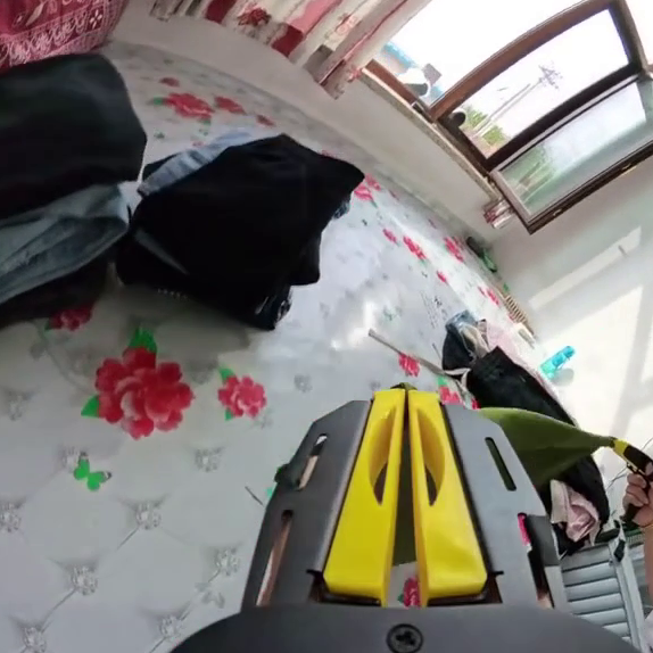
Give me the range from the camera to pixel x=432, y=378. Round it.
89 centimetres
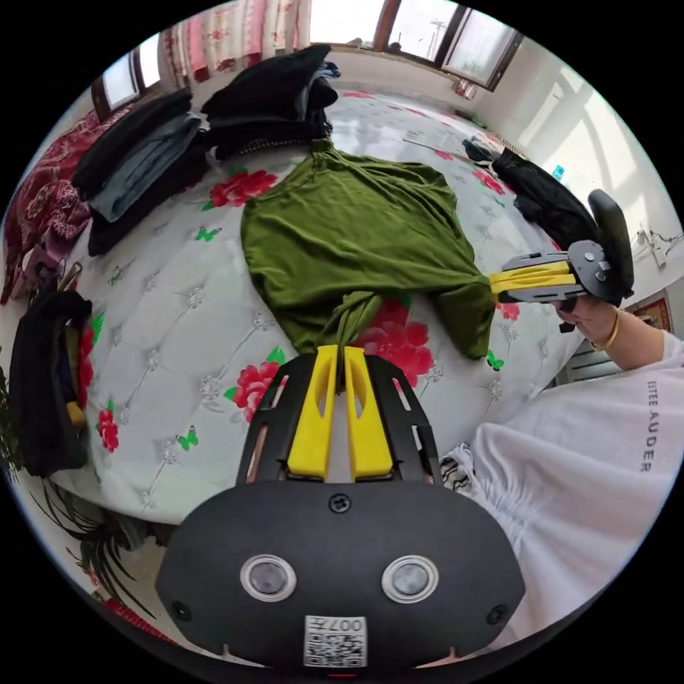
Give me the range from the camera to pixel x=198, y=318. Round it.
25 centimetres
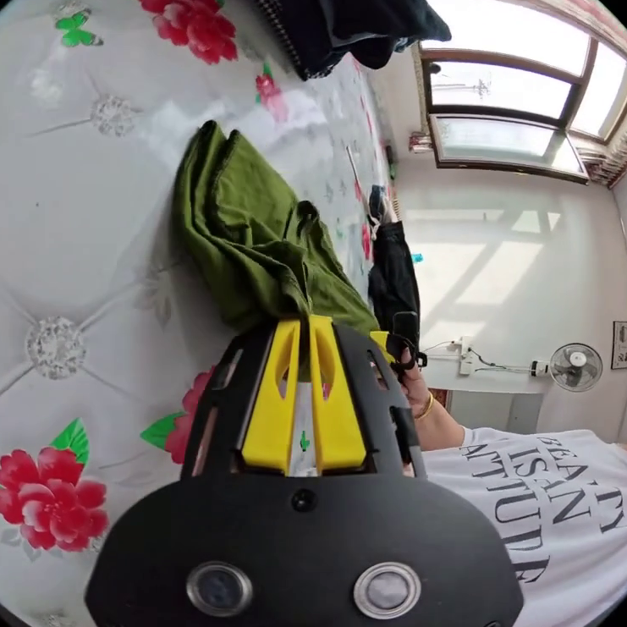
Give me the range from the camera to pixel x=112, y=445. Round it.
10 centimetres
